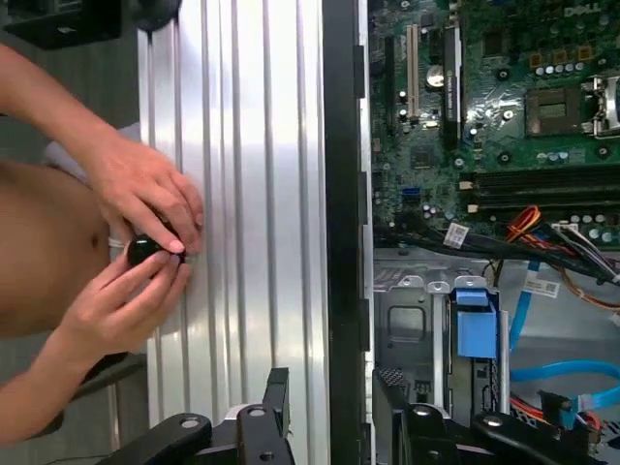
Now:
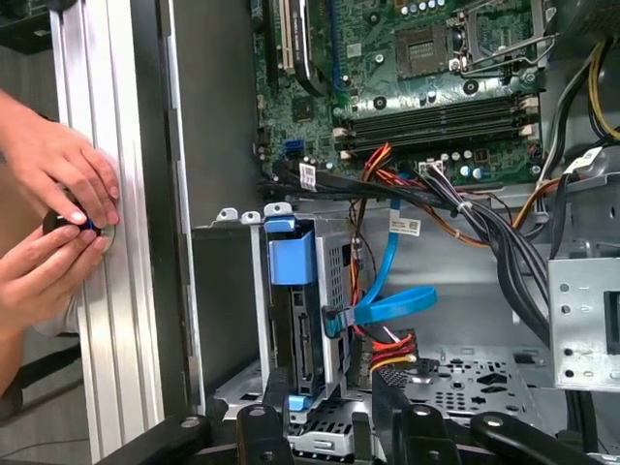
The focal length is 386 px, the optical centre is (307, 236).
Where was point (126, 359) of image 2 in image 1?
[199, 390]
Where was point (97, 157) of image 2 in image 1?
[184, 182]
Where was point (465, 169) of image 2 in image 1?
[595, 231]
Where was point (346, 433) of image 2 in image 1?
out of view
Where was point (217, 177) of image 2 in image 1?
hidden
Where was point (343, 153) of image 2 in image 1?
[470, 207]
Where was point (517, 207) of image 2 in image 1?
out of view
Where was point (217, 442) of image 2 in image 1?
on the gripper
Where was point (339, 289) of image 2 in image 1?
hidden
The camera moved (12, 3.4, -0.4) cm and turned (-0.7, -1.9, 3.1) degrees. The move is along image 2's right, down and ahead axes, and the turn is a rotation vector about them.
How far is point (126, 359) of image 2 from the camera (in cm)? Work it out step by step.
Match in image 1: (199, 390)
Lens distortion: small
Without the rotation = (199, 390) rotated by (0.7, 1.9, -3.1) degrees = (221, 389)
Disparity in x = 221 - 126 = 95 px
Pixels from centre = 221 - 307 = -86 px
Depth = (focal length × move right - pixels from centre × move ahead) / disparity = (386 × 12 - (-86) × (-0.4)) / 95 = (4632 - 34.4) / 95 = 4597.6 / 95 = 48.4 cm
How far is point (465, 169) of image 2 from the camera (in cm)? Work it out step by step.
Match in image 1: (595, 231)
Lens distortion: small
Without the rotation = (595, 231) rotated by (0.7, 1.9, -3.1) degrees = (615, 210)
Disparity in x = 615 - 465 = 150 px
Pixels from centre = 615 - 307 = 308 px
Depth = (focal length × move right - pixels from centre × move ahead) / disparity = (386 × 12 - 308 × (-0.4)) / 150 = (4632 - (-123.2)) / 150 = 4755.2 / 150 = 31.7 cm
